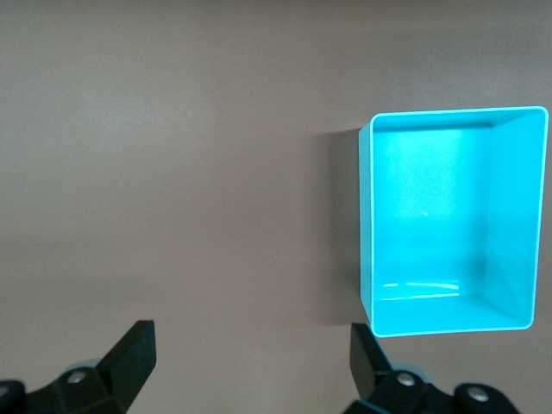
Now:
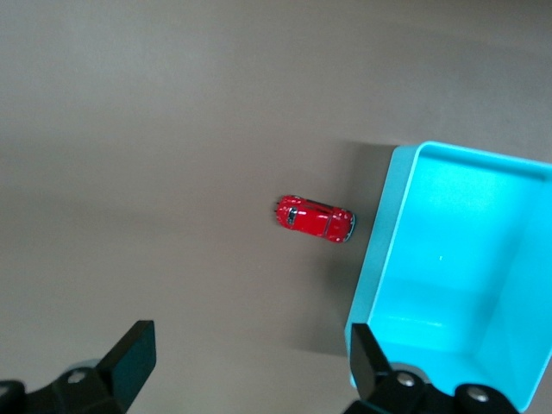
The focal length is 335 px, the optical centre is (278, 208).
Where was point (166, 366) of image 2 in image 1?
[213, 367]
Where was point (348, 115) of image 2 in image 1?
[315, 113]
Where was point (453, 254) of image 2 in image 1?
[435, 207]
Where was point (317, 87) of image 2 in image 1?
[286, 97]
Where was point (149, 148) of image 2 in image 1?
[162, 178]
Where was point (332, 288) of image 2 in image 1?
[340, 262]
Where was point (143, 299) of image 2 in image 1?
[181, 309]
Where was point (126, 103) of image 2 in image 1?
[137, 146]
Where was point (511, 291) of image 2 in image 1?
[494, 227]
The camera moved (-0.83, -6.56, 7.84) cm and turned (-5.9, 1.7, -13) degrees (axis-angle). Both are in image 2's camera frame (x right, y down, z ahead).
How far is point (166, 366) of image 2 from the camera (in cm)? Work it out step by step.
Same point in image 1: (213, 367)
Lens distortion: small
With the camera's turn undone = (213, 367) rotated by (5.9, -1.7, 13) degrees = (176, 309)
Disparity in y = 309 - 366 = -57 px
Pixels from centre = 309 - 208 = 101 px
Depth = (focal length · move down - pixels from centre · move ahead) / disparity = (335 · (-6.56) - 101 · 7.84) / (-57) = (-2197.6 - 791.84) / (-57) = -2989.44 / (-57) = 52.4 cm
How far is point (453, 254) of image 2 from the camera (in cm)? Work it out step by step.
Same point in image 1: (435, 207)
Lens distortion: small
With the camera's turn undone = (435, 207) rotated by (5.9, -1.7, 13) degrees = (423, 207)
Disparity in y = 207 - 254 = -47 px
Pixels from centre = 207 - 208 = -1 px
Depth = (focal length · move down - pixels from centre · move ahead) / disparity = (335 · (-6.56) - (-1) · 7.84) / (-47) = (-2197.6 - (-7.84)) / (-47) = -2189.76 / (-47) = 46.6 cm
